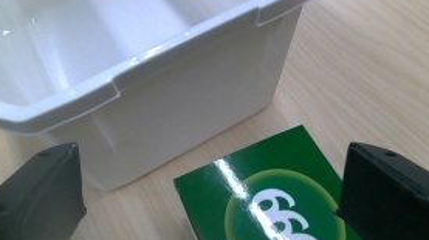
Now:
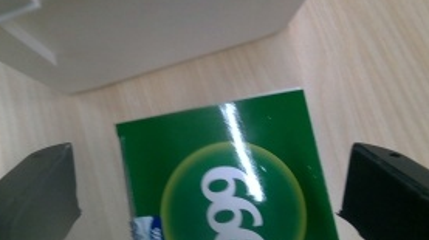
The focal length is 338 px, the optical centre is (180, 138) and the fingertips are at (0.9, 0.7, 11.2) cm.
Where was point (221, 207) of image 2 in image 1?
[273, 220]
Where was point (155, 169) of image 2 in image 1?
[213, 204]
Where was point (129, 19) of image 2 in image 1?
[168, 105]
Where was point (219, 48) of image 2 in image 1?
[225, 128]
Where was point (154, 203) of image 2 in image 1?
[219, 232]
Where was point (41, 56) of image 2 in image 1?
[107, 143]
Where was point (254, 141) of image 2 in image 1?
[282, 166]
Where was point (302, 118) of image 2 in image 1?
[311, 144]
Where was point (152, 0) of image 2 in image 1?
[184, 87]
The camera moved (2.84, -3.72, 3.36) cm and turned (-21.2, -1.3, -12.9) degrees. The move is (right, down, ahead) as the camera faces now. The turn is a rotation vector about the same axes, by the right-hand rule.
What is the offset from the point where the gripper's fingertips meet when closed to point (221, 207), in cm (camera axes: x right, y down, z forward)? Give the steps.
Match in image 1: (273, 220)
Lens distortion: small
With the camera's turn undone = (273, 220) rotated by (21.2, 1.3, 12.9) degrees = (272, 113)
Parallax in y = 113 - 207 = -94 px
Pixels from centre = 113 - 138 = -25 px
Depth = (focal length · move down - pixels from centre · move ahead) / parallax = (338 · (-3.72) - (-25) · 3.36) / (-94) = (-1257.36 - (-84)) / (-94) = -1173.36 / (-94) = 12.5 cm
Right of the camera = (x - centre x) · depth / focal length = (221 - 180) · 12.5 / 338 = 1.5 cm
Down from the camera = (y - centre y) · depth / focal length = (207 - 138) · 12.5 / 338 = 2.6 cm
From the fingertips = (right, down, depth) - fingertips = (1.5, 2.6, 12.5) - (0.9, 0.7, 11.2) = (0.6, 1.9, 1.3) cm
Between the fingers? no
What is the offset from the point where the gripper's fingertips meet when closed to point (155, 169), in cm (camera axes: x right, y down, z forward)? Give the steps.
Match in image 1: (213, 204)
Lens distortion: small
With the camera's turn undone = (213, 204) rotated by (21.2, 1.3, 12.9) degrees = (219, 85)
Parallax in y = 85 - 169 = -84 px
Pixels from centre = 85 - 138 = -53 px
Depth = (focal length · move down - pixels from centre · move ahead) / parallax = (338 · (-3.72) - (-53) · 3.36) / (-84) = (-1257.36 - (-178.08)) / (-84) = -1079.28 / (-84) = 12.8 cm
Right of the camera = (x - centre x) · depth / focal length = (155 - 180) · 12.8 / 338 = -0.9 cm
Down from the camera = (y - centre y) · depth / focal length = (169 - 138) · 12.8 / 338 = 1.2 cm
From the fingertips = (right, down, depth) - fingertips = (-0.9, 1.2, 12.8) - (0.9, 0.7, 11.2) = (-1.8, 0.5, 1.6) cm
Between the fingers? maybe
